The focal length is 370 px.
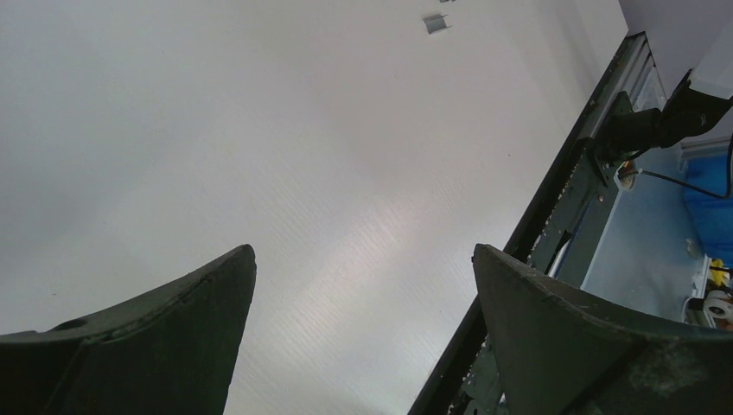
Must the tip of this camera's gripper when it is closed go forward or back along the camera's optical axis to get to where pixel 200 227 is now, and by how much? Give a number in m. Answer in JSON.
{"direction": "forward", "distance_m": 0.095}

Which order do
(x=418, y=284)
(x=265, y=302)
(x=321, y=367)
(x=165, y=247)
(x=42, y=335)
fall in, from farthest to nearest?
(x=418, y=284)
(x=321, y=367)
(x=265, y=302)
(x=165, y=247)
(x=42, y=335)

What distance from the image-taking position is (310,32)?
0.997ft

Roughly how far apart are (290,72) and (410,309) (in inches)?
9.01

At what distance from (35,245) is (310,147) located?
0.586 ft

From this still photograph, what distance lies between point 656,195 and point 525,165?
446 millimetres

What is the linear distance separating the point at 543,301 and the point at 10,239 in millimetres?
249

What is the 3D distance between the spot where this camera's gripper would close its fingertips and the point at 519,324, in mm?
64

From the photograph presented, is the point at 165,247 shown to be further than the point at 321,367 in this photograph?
No

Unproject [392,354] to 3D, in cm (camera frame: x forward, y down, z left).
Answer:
(32.8, 12.7, -2.0)

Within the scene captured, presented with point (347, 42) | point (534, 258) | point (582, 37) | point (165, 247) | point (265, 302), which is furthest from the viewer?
point (582, 37)

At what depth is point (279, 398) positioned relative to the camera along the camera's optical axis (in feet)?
0.871

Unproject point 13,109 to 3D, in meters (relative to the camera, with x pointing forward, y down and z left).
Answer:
(0.195, -0.054, 0.188)

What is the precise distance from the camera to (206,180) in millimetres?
248

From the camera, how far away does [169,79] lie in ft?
0.787

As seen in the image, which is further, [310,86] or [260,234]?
[310,86]

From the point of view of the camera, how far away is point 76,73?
0.694ft

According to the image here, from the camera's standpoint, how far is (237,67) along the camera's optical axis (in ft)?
0.873

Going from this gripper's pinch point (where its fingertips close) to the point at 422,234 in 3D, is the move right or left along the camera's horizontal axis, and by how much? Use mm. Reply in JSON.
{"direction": "right", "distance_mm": 53}

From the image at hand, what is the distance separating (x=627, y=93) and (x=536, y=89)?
305 millimetres

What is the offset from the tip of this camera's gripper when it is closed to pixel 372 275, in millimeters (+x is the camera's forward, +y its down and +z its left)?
(172, 38, -4)

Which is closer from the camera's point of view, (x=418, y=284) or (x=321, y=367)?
(x=321, y=367)

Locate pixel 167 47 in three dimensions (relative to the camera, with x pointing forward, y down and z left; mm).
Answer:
(240, -106, 132)

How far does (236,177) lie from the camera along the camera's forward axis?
260 millimetres

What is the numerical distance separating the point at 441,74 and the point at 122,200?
1.028 feet

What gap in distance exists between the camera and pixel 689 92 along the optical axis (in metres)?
0.499

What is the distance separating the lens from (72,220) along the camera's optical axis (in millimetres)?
205
